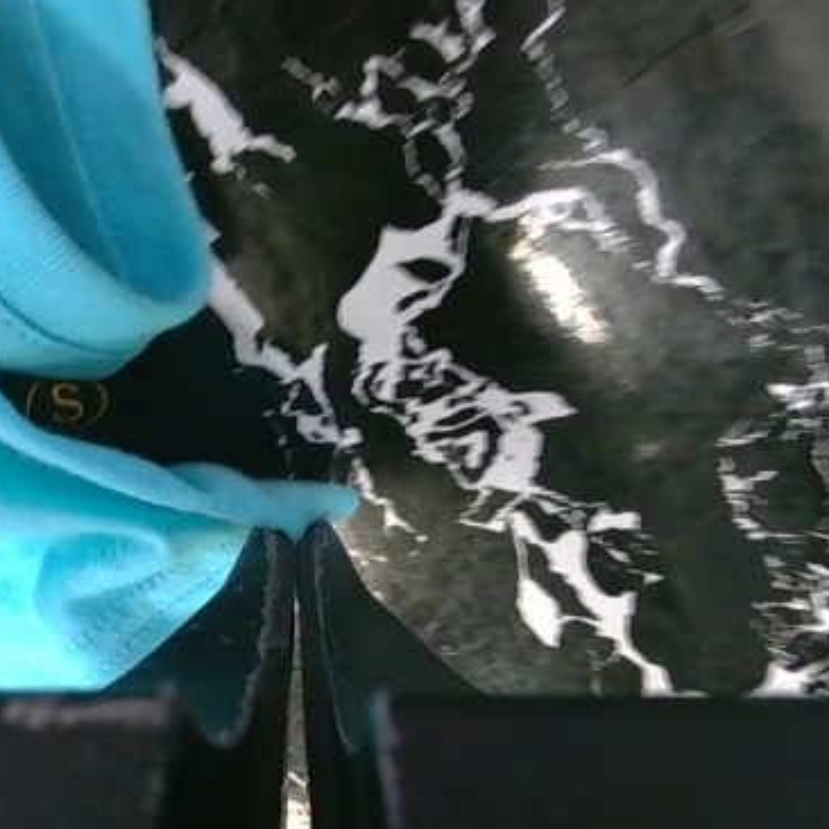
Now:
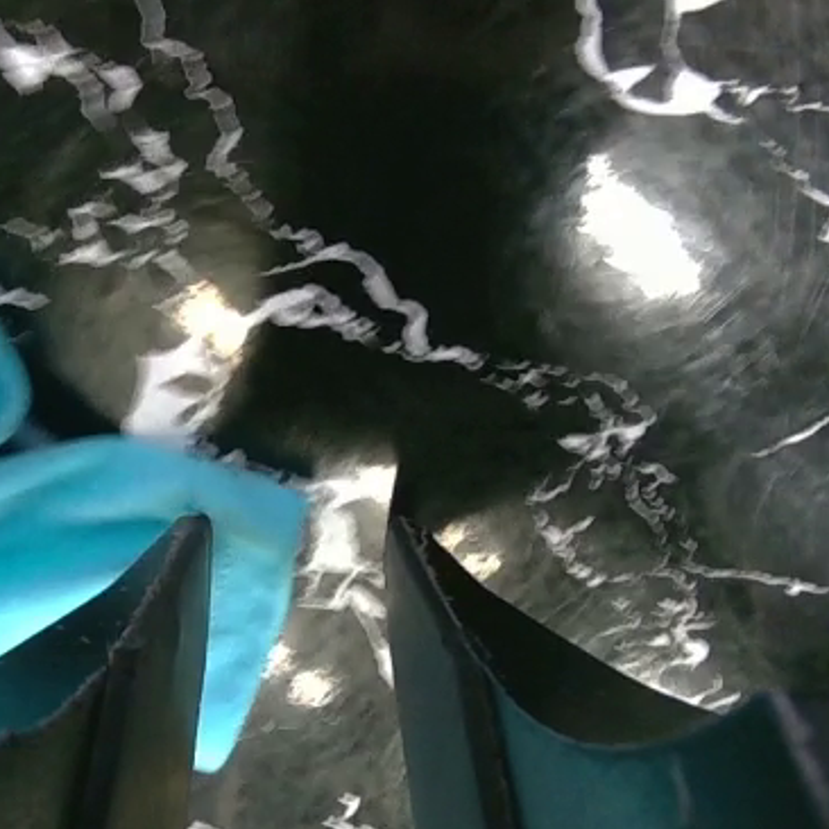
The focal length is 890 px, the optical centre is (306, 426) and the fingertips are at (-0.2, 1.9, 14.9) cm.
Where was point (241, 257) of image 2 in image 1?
[526, 144]
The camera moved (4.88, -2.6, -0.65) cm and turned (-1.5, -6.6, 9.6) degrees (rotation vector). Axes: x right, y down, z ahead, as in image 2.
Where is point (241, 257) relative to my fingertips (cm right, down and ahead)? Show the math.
Same point in image 1: (526, 144)
Lens distortion: small
Corrected for the turn = (526, 144) rotated by (1.5, 6.6, -9.6) degrees = (585, 65)
Parallax in x = 585 - 241 = 344 px
Pixels from centre = 585 - 306 = 279 px
Depth = (focal length * move right - pixels from centre * move ahead) / parallax = (890 * 4.88 - 279 * (-0.65)) / 344 = (4343.2 - (-181.35)) / 344 = 4524.55 / 344 = 13.2 cm
Right of the camera = (x - centre x) * depth / focal length = (241 - 306) * 13.2 / 890 = -1.0 cm
Down from the camera = (y - centre y) * depth / focal length = (257 - 426) * 13.2 / 890 = -2.5 cm
From the fingertips = (right, down, depth) - fingertips = (-1.0, -2.5, 13.2) - (-0.2, 1.9, 14.9) = (-0.8, -4.4, -1.7) cm
Would the fingertips close on that exact spot? no
